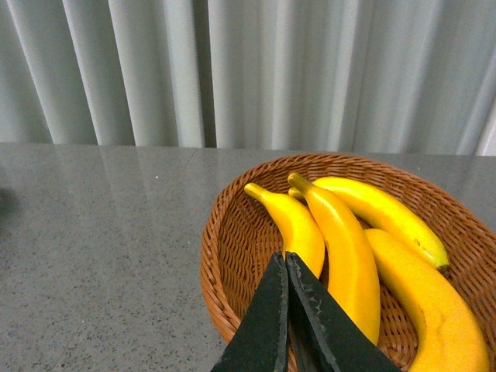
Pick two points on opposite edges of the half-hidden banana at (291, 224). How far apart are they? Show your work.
Physical size ≈ 3.7 cm
Edge pixels: (280, 232), (310, 213)
Size in the image = √((310 − 280)² + (232 − 213)²) = 36 px
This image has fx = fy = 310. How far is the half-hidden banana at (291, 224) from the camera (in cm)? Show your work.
Distance = focal length × physical size / size in the image = 310 × 3.7 / 36 = 31.9 cm
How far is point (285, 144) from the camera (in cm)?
63.8
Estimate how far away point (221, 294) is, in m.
0.215
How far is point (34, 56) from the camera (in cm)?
56.9
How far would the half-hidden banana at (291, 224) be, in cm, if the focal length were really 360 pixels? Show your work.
Distance = focal length × physical size / size in the image = 360 × 3.7 / 36 = 37.0 cm
